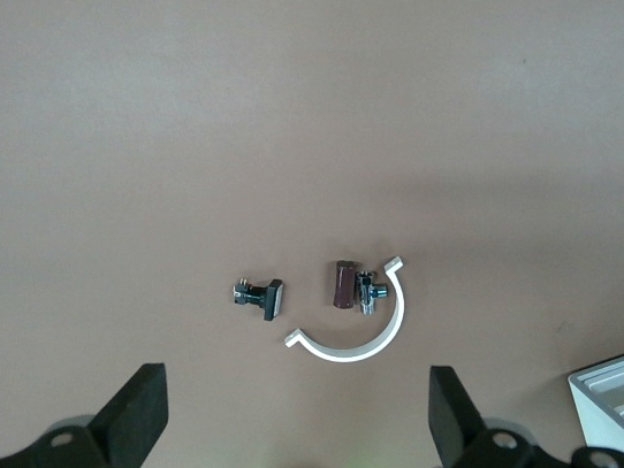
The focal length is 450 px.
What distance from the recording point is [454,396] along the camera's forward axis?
0.422 ft

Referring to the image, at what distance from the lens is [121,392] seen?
135mm

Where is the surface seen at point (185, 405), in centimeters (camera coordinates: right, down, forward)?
(-18.6, 25.3, 66.8)

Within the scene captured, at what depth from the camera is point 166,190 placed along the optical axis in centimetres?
59.4

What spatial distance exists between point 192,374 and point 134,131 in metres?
0.35

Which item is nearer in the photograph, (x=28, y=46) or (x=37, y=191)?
(x=28, y=46)

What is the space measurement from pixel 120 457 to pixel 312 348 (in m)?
0.52

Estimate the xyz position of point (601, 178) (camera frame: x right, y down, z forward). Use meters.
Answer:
(0.399, -0.076, 0.596)

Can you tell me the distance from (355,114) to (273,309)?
280 mm

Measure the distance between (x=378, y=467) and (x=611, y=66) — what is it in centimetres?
66.6

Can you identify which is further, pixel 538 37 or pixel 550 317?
pixel 550 317

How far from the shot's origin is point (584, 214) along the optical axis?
0.61 m

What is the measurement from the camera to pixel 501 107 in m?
0.57

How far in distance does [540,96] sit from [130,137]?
537 mm

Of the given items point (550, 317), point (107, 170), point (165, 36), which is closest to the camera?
point (165, 36)

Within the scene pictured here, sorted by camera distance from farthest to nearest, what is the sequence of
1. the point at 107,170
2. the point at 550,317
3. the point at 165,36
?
1. the point at 550,317
2. the point at 107,170
3. the point at 165,36

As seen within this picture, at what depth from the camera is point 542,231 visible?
24.13 inches

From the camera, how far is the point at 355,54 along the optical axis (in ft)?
1.82

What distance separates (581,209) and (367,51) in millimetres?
368

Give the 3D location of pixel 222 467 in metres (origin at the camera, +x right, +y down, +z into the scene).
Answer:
(-0.137, 0.358, 0.694)

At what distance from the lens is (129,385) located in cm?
13.9

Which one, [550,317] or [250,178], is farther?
[550,317]

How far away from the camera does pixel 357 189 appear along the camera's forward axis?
0.60 metres
